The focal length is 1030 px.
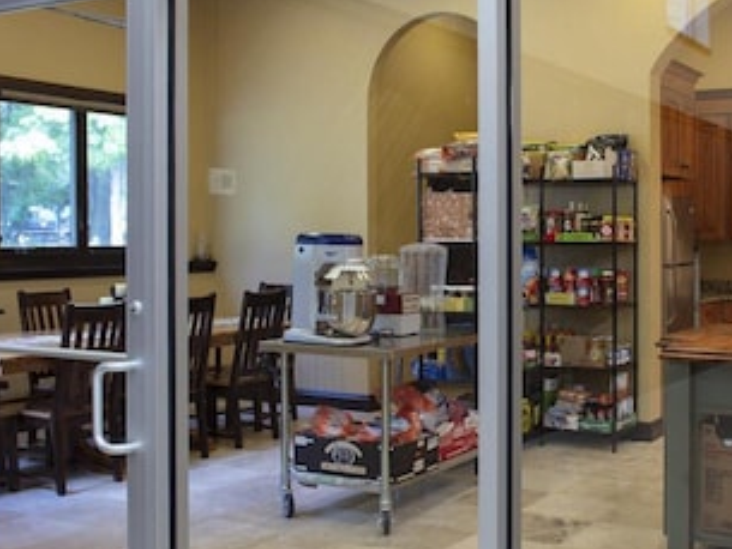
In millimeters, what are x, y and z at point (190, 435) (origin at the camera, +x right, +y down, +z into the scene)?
(-485, 452, 2954)

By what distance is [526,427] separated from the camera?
2.44 metres

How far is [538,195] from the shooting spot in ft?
9.08

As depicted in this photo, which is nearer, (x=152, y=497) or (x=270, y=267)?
(x=152, y=497)

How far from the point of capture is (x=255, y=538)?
13.5 ft

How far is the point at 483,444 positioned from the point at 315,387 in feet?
4.66

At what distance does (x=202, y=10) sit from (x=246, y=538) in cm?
209

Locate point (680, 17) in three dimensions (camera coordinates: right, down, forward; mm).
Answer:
(1382, -1129, 4441)

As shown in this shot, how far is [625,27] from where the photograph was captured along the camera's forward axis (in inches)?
173

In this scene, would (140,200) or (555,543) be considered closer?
(140,200)

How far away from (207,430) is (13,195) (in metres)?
0.94

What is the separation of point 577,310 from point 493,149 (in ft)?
4.36

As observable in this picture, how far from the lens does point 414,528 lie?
12.2ft

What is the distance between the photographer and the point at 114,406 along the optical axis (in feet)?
15.9

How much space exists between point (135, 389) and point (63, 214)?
2.25ft

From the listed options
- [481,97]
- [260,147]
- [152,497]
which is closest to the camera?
[481,97]

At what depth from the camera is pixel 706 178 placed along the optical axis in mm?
4409

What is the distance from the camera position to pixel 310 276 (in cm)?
325

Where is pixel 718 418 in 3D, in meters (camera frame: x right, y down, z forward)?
(1.35, 0.55, 3.84)

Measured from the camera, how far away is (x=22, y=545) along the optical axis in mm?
4231

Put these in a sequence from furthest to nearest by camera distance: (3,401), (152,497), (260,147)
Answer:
(3,401) > (260,147) > (152,497)

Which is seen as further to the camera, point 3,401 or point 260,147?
point 3,401

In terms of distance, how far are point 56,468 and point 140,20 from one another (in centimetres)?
250
